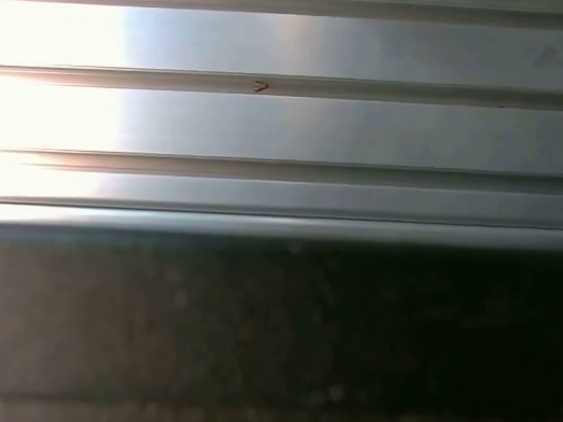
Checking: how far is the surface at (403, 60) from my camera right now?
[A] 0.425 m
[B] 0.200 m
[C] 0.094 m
B

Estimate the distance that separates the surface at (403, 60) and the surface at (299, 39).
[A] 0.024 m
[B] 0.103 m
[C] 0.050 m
C

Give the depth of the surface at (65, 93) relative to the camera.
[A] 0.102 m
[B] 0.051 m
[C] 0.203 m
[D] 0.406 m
C

